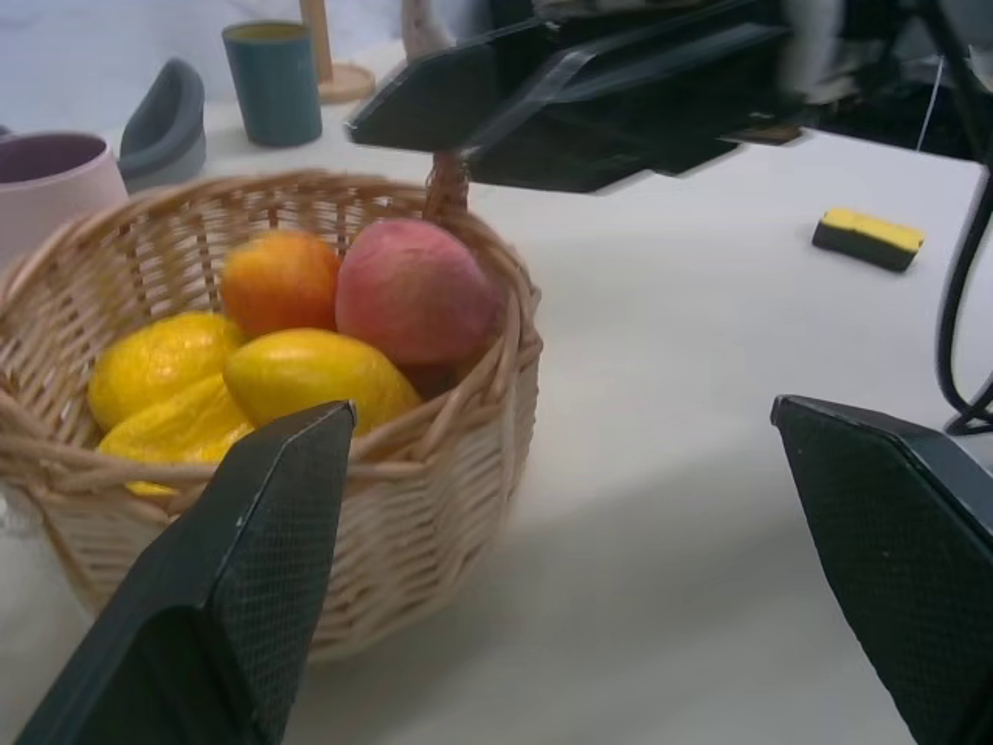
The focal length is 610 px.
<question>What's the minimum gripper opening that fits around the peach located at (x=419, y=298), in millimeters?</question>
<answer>62 millimeters, roughly.</answer>
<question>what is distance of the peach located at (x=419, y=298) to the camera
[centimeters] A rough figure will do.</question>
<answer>About 22 centimeters.</answer>
